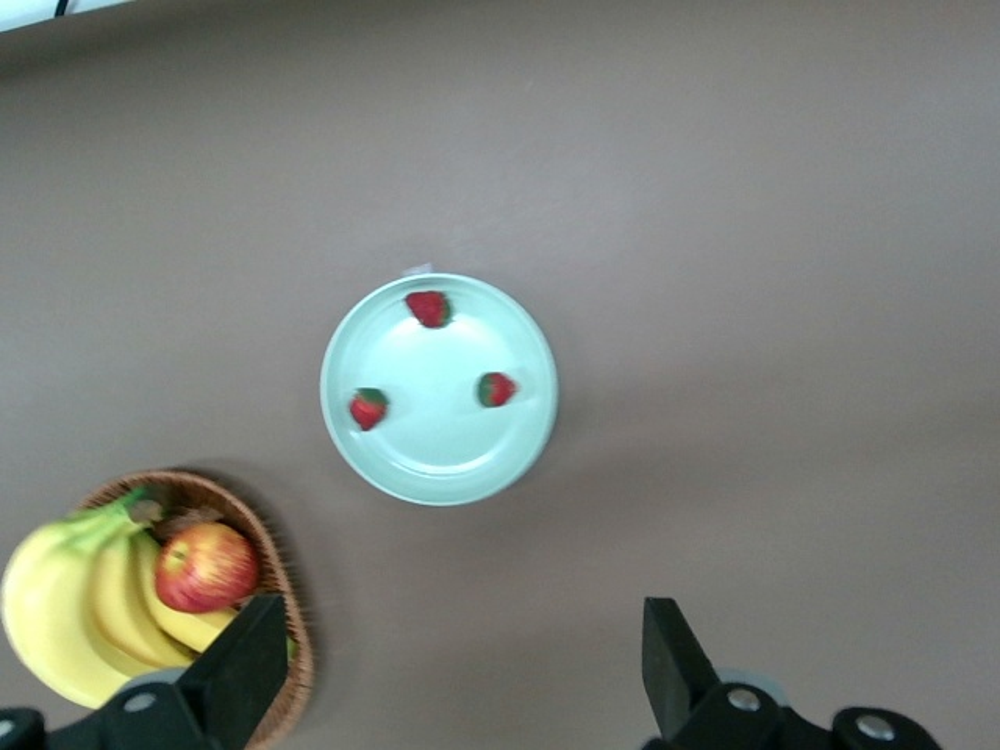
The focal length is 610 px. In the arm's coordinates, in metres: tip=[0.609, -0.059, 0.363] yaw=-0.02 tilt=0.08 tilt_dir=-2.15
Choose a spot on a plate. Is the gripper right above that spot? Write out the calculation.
Plate: pixel (442, 449)
Spot straight below the gripper: (510, 390)
Offset right in the image ≈ -0.061 m
Offset up in the image ≈ -0.052 m
Image right, in the arm's axes = (cos(yaw), sin(yaw)) = (cos(-0.02), sin(-0.02)) = (1.000, -0.020)
Image up, in the arm's axes = (-sin(yaw), cos(yaw)) = (0.020, 1.000)
Move = offset right * image right + offset up * image up = -0.061 * (1.000, -0.020) + (-0.052) * (0.020, 1.000) = (-0.062, -0.051) m
New position = tip + move = (0.609, -0.059) + (-0.062, -0.051) = (0.547, -0.110) m
Distance to move = sqrt((-0.062)^2 + (-0.051)^2) = 0.080 m
Lined up (within 0.02 m)? 0.080 >= 0.02, so no
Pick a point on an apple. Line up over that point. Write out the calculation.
Apple: pixel (207, 566)
Spot straight below the gripper: (510, 390)
Offset right in the image ≈ -0.246 m
Offset up in the image ≈ -0.131 m
Image right, in the arm's axes = (cos(yaw), sin(yaw)) = (cos(-0.02), sin(-0.02)) = (1.000, -0.020)
Image up, in the arm's axes = (-sin(yaw), cos(yaw)) = (0.020, 1.000)
Move = offset right * image right + offset up * image up = -0.246 * (1.000, -0.020) + (-0.131) * (0.020, 1.000) = (-0.249, -0.126) m
New position = tip + move = (0.609, -0.059) + (-0.249, -0.126) = (0.360, -0.185) m
Distance to move = sqrt((-0.249)^2 + (-0.126)^2) = 0.279 m
Already lined up (within 0.02 m)? 0.279 >= 0.02, so no
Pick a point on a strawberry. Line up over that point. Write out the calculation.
Strawberry: pixel (428, 305)
Spot straight below the gripper: (510, 390)
Offset right in the image ≈ -0.066 m
Offset up in the image ≈ 0.075 m
Image right, in the arm's axes = (cos(yaw), sin(yaw)) = (cos(-0.02), sin(-0.02)) = (1.000, -0.020)
Image up, in the arm's axes = (-sin(yaw), cos(yaw)) = (0.020, 1.000)
Move = offset right * image right + offset up * image up = -0.066 * (1.000, -0.020) + 0.075 * (0.020, 1.000) = (-0.065, 0.076) m
New position = tip + move = (0.609, -0.059) + (-0.065, 0.076) = (0.544, 0.017) m
Distance to move = sqrt((-0.065)^2 + 0.076^2) = 0.100 m
Already lined up (within 0.02 m)? 0.100 >= 0.02, so no
